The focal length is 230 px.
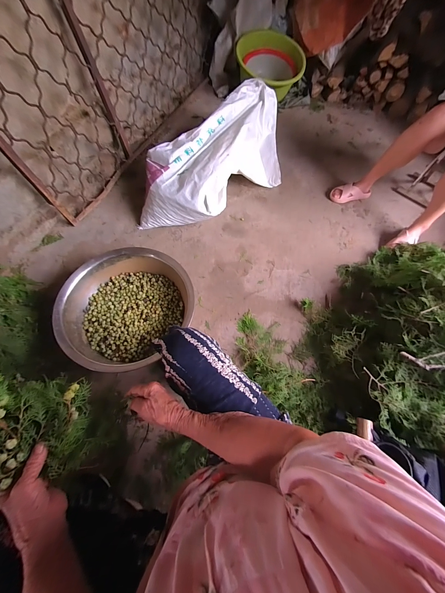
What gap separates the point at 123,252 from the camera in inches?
33.53

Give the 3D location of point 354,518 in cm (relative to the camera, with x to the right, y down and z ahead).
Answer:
(9.9, 16.7, 16.9)

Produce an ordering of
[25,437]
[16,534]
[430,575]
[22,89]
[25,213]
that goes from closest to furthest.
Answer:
[430,575], [16,534], [25,437], [22,89], [25,213]

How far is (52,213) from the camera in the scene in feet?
3.305

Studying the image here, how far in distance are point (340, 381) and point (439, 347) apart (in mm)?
300

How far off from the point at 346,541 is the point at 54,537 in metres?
0.367

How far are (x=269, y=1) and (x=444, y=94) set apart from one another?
1252mm

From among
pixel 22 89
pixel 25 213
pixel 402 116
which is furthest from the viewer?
pixel 402 116

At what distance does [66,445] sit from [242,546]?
30.4 cm

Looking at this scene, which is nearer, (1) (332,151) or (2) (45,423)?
(2) (45,423)

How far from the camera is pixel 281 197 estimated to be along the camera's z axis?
1.208 meters

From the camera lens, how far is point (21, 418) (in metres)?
0.356

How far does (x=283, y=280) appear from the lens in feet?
3.269

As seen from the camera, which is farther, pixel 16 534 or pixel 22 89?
pixel 22 89

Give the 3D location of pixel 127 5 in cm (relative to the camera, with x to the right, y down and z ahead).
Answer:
(-43.0, -131.2, 101.8)

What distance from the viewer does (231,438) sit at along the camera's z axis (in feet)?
1.110

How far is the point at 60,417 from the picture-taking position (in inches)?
14.71

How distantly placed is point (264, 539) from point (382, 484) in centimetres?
11.8

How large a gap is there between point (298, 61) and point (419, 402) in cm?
192.1

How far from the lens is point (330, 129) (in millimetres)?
1464

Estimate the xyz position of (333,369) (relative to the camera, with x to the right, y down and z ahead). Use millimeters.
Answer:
(396, 260, 806)

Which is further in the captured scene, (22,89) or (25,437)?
(22,89)

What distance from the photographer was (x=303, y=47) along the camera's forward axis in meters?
1.452
